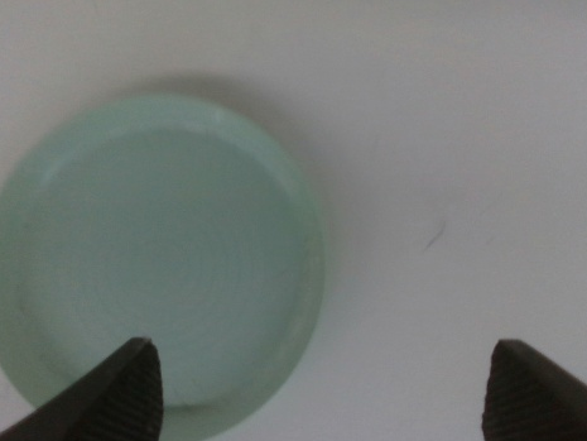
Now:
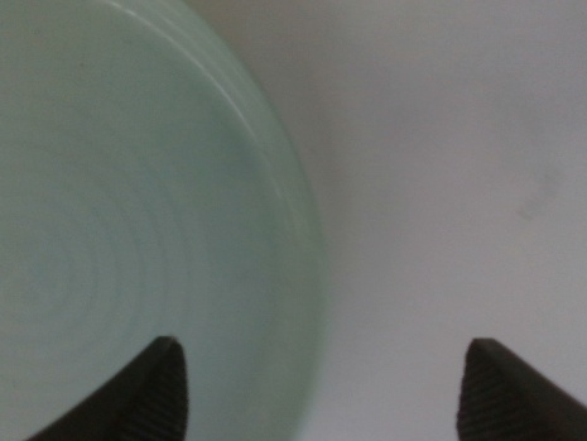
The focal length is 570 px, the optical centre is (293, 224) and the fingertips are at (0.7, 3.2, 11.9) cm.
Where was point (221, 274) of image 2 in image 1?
[270, 270]
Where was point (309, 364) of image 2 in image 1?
[315, 325]
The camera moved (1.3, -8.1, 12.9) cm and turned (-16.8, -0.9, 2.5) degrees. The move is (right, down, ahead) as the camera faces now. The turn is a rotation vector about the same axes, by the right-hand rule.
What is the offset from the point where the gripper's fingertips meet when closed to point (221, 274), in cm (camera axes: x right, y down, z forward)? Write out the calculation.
In image 1: (270, 270)
Lens distortion: small
With the camera's turn undone = (270, 270) rotated by (16.8, 0.9, -2.5) degrees = (277, 102)
Shift in y = 102 − 274 = -172 px
Pixels from centre = 102 − 224 = -122 px
Depth = (focal length × move down − pixels from centre × move ahead) / shift = (570 × (-8.1) − (-122) × 12.9) / (-172) = (-4617 − (-1573.8)) / (-172) = -3043.2 / (-172) = 17.7 cm
Right of the camera = (x − centre x) × depth / focal length = (221 − 293) × 17.7 / 570 = -2.2 cm
Down from the camera = (y − centre y) × depth / focal length = (274 − 224) × 17.7 / 570 = 1.6 cm
From the fingertips = (right, down, depth) − fingertips = (-2.2, 1.6, 17.7) − (0.7, 3.2, 11.9) = (-2.9, -1.6, 5.8) cm
Between the fingers? no
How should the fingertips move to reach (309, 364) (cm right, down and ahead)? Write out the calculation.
In image 1: (315, 325)
Lens distortion: small
With the camera's turn undone = (315, 325) rotated by (16.8, 0.9, -2.5) degrees = (325, 155)
Shift in y = 155 − 364 = -209 px
Pixels from centre = 155 − 224 = -69 px
Depth = (focal length × move down − pixels from centre × move ahead) / shift = (570 × (-8.1) − (-69) × 12.9) / (-209) = (-4617 − (-890.1)) / (-209) = -3726.9 / (-209) = 17.8 cm
Right of the camera = (x − centre x) × depth / focal length = (309 − 293) × 17.8 / 570 = 0.5 cm
Down from the camera = (y − centre y) × depth / focal length = (364 − 224) × 17.8 / 570 = 4.4 cm
From the fingertips = (right, down, depth) − fingertips = (0.5, 4.4, 17.8) − (0.7, 3.2, 11.9) = (-0.2, 1.2, 5.9) cm
Between the fingers? no
